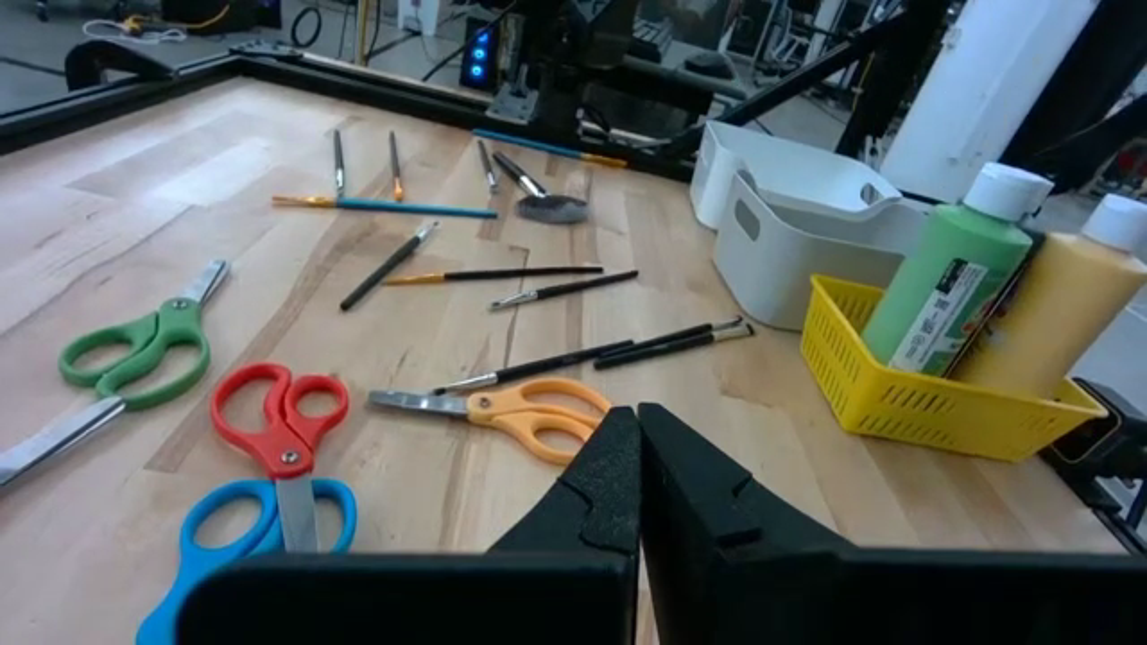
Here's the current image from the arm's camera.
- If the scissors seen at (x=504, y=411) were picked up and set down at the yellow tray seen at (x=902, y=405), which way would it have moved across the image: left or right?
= right
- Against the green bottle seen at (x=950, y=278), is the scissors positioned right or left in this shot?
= left
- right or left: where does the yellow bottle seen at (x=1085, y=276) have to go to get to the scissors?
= left
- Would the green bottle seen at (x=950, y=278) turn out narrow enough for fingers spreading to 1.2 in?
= nope
